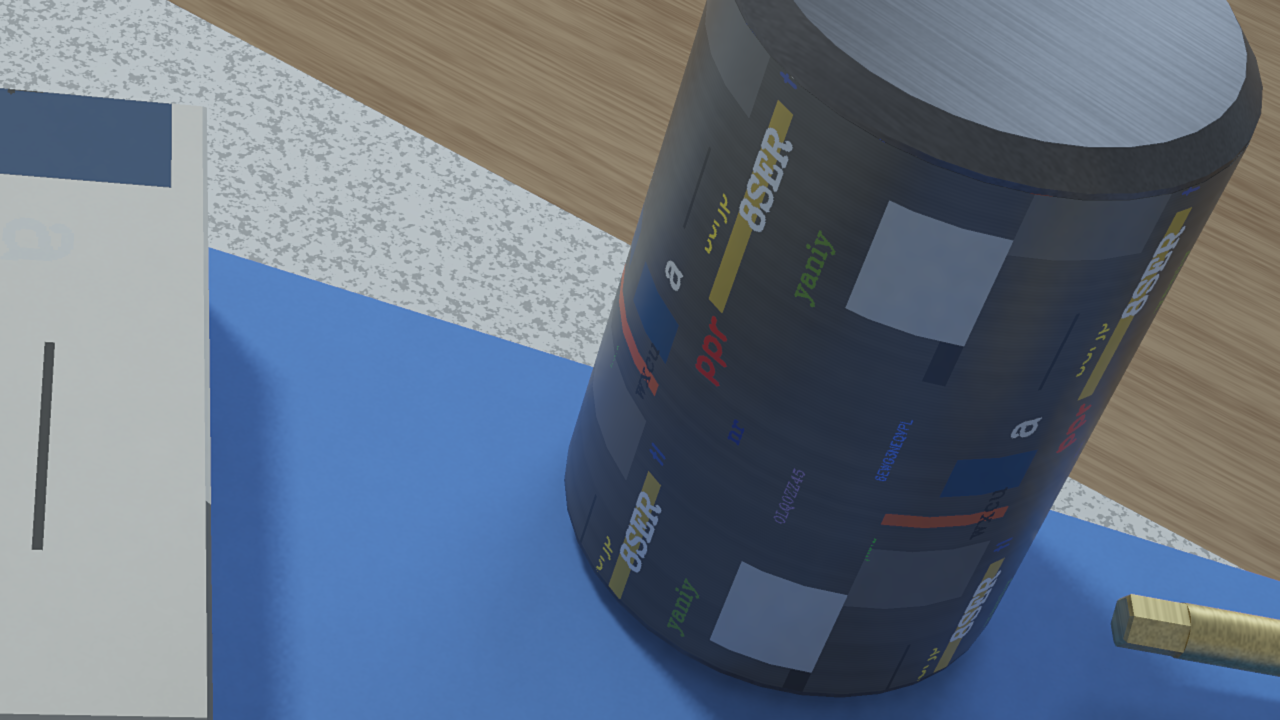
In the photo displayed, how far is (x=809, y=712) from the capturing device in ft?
1.10

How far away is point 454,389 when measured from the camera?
368 millimetres

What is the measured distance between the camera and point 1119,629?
1.146 ft

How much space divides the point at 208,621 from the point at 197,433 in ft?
0.10

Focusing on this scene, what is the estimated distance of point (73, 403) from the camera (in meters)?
0.29

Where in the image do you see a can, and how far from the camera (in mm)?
(888, 313), 280 mm

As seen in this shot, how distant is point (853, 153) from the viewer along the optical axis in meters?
0.27

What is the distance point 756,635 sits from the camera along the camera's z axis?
0.33 m

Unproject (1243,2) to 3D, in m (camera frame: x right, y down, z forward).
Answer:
(0.535, -0.317, 1.950)

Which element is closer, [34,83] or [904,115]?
[904,115]

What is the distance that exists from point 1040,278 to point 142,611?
11.9 centimetres

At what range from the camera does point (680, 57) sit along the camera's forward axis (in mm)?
1691

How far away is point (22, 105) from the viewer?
13.21 inches

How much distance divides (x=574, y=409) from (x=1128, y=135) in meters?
0.13

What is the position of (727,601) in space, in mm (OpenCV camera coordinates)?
(13, 35, 323)

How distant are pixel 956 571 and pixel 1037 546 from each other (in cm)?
5.9

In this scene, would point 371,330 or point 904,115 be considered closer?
point 904,115

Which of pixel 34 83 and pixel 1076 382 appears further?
pixel 34 83
